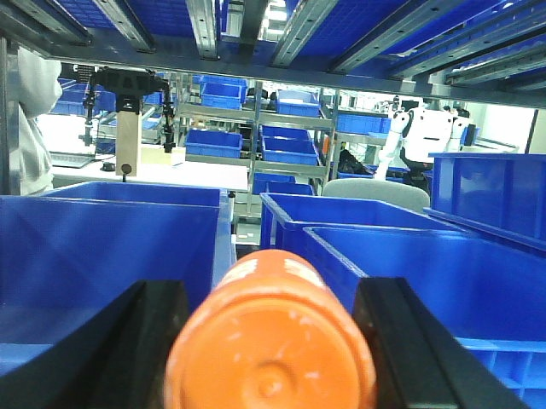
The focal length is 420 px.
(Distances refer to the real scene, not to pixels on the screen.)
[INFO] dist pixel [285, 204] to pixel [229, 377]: 40.5 in
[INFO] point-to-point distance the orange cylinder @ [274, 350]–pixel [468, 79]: 41.7 in
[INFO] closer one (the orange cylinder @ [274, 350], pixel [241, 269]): The orange cylinder @ [274, 350]
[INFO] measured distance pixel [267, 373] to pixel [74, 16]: 36.9 in
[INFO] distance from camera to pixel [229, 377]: 3.4 in
